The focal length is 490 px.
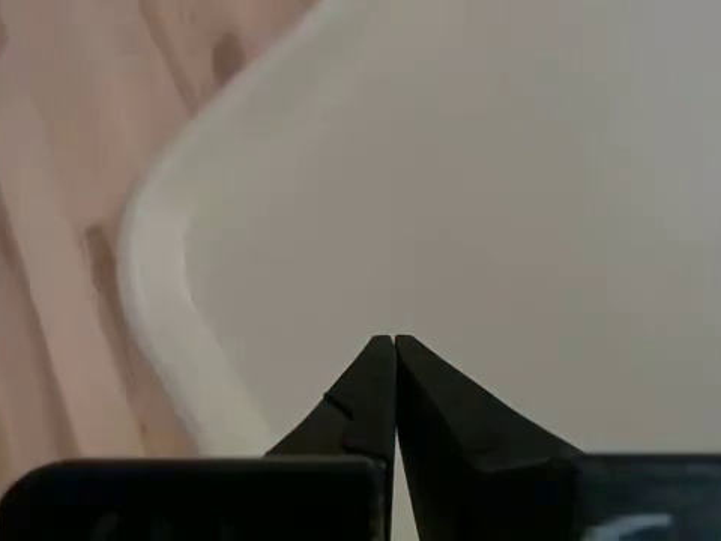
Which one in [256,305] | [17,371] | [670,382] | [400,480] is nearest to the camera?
[670,382]

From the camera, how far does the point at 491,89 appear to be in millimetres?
201

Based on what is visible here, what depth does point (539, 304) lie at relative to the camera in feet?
0.623

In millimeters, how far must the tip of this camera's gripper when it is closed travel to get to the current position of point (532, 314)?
100

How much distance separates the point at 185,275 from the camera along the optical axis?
0.775 feet

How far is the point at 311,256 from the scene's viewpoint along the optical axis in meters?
0.219

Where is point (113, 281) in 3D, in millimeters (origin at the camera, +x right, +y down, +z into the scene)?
(-128, 6, 248)

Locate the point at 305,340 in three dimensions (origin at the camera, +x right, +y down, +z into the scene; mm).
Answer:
(-25, 31, 217)

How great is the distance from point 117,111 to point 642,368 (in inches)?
10.69

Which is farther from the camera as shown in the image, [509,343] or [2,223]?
[2,223]

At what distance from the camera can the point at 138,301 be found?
0.797 feet

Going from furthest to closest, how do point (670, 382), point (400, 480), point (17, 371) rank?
point (17, 371), point (400, 480), point (670, 382)

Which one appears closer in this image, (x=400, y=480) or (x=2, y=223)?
(x=400, y=480)

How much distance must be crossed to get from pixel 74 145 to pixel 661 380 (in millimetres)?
298

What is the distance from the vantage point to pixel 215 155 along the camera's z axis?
235 mm

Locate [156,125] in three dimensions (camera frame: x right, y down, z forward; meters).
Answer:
(-0.104, -0.074, 0.246)

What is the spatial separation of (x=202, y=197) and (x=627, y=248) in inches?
7.39

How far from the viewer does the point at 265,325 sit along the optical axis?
0.223 metres

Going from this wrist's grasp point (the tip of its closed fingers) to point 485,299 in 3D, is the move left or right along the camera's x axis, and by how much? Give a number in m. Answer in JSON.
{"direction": "right", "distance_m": 0.041}

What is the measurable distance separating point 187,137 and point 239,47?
0.051m

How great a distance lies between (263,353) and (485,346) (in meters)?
0.099

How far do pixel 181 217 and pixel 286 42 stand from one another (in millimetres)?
98

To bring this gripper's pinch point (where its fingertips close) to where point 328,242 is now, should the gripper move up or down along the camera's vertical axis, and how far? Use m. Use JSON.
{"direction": "up", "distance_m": 0.031}

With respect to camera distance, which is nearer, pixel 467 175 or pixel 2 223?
pixel 467 175

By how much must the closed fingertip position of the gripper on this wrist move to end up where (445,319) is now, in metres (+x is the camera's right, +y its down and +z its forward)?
(0.025, 0.001, 0.090)

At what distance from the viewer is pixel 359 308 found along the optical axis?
8.30 inches

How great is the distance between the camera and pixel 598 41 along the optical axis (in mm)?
191
